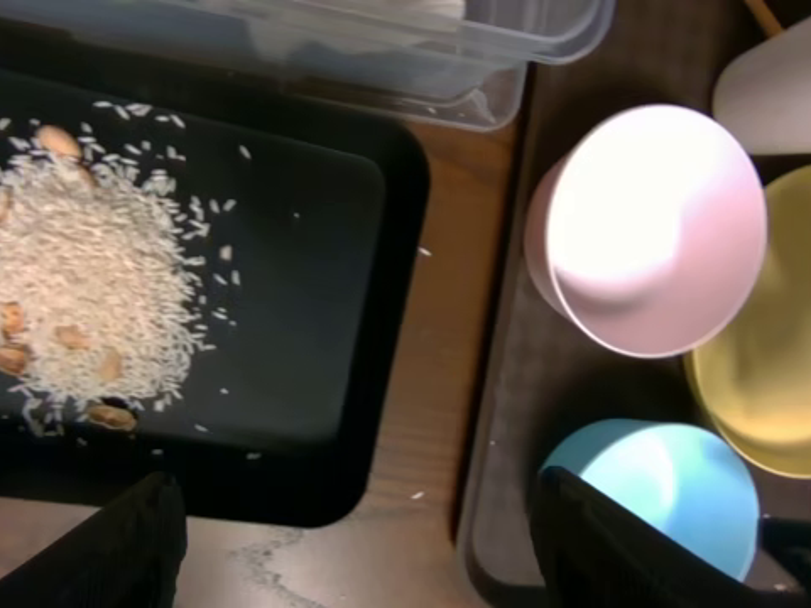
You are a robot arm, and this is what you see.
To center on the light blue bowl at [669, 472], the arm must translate right.
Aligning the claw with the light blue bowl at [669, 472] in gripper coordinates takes 17.9 cm right and 14.7 cm down.
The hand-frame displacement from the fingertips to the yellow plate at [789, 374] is 27.1 cm right, 11.4 cm down and 21.3 cm forward.
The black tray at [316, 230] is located 19.5 cm from the end effector's fingertips.
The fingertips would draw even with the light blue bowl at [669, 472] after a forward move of 16.4 cm.
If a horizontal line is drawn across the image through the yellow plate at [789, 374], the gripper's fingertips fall below it.
